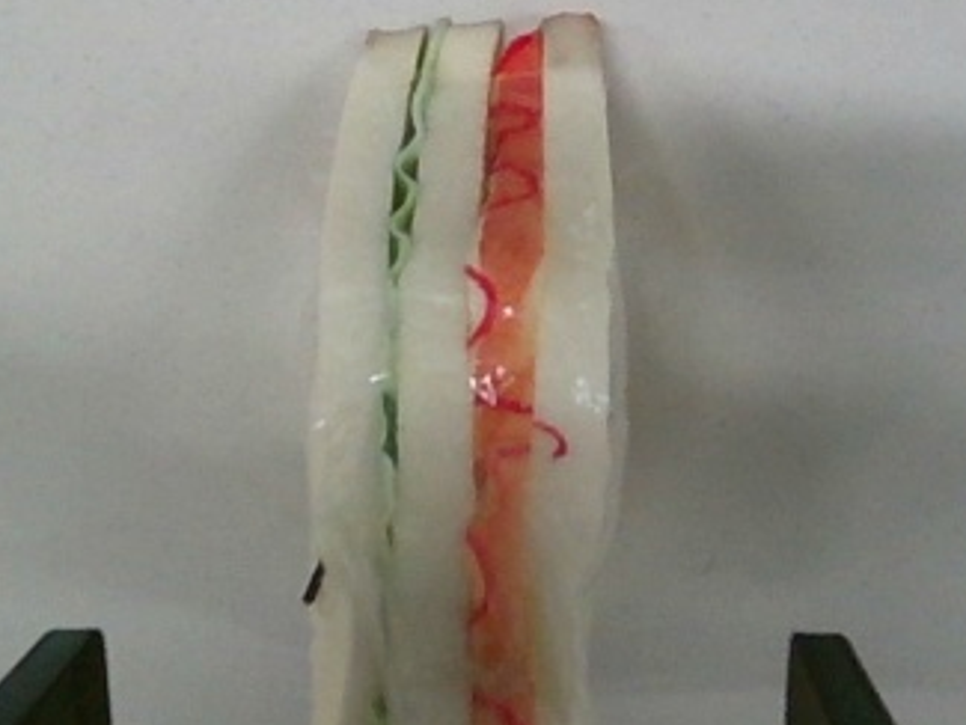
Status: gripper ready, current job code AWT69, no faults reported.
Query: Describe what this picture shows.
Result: A sandwich of white bread with green and orange-red fillings lies in clear wrap on a pale surface, with two dark gripper tips at the bottom corners.
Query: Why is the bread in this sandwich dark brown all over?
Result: It isn't; the bread is mostly white.
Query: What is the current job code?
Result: AWT69
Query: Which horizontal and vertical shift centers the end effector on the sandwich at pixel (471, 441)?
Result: right 0.2 cm; up 2.9 cm
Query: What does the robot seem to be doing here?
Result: Reaching to pick up the sandwich
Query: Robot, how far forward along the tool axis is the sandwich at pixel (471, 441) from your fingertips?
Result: ~0.7 cm
